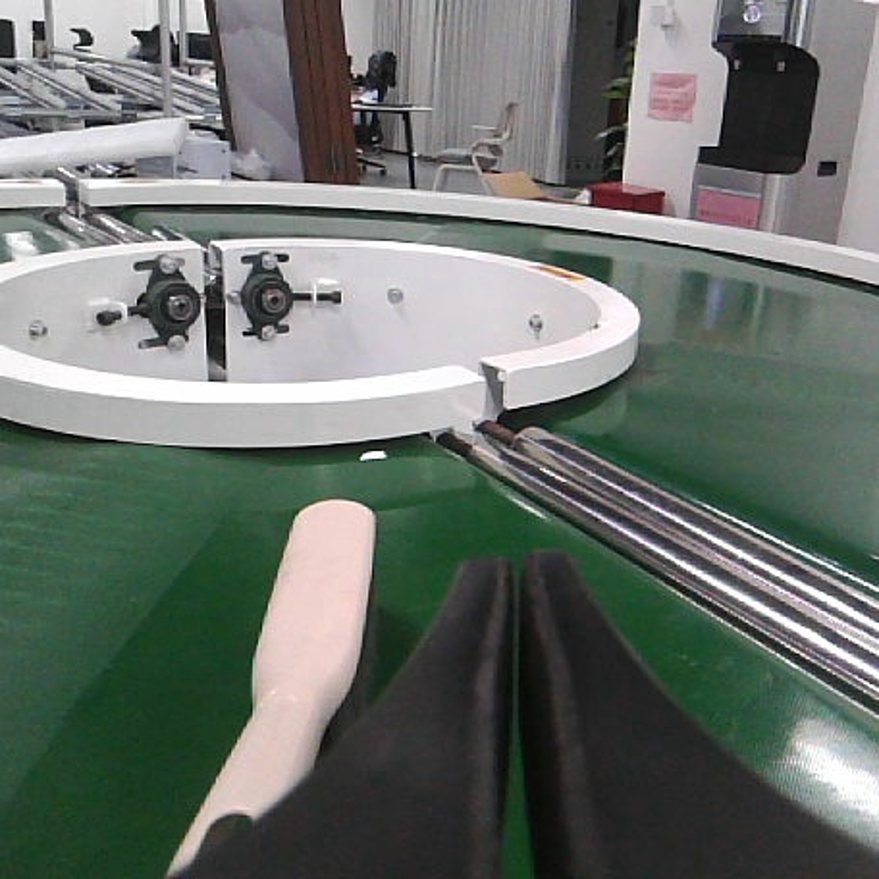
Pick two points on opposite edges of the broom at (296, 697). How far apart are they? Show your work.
Real size ≈ 3.2 cm
Endpoints: (250, 681), (336, 711)
Size in the image = √((336 − 250)² + (711 − 681)²) = 91 px
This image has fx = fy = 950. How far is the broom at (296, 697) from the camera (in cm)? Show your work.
Depth = focal length × real size ÷ size in the image = 950 × 3.2 ÷ 91 = 33.4 cm
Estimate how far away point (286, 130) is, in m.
2.09
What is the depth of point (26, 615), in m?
0.44
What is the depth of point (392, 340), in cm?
115.8
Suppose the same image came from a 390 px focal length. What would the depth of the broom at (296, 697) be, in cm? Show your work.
Depth = focal length × real size ÷ size in the image = 390 × 3.2 ÷ 91 = 13.7 cm
